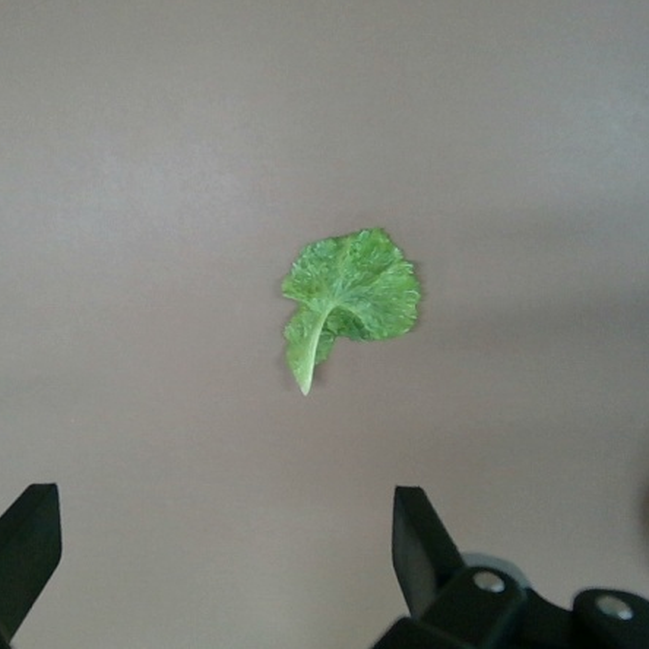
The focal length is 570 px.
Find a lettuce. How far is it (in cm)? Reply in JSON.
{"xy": [353, 284], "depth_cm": 55.3}
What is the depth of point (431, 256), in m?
0.55
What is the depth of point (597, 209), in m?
0.52
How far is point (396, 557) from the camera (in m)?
0.15
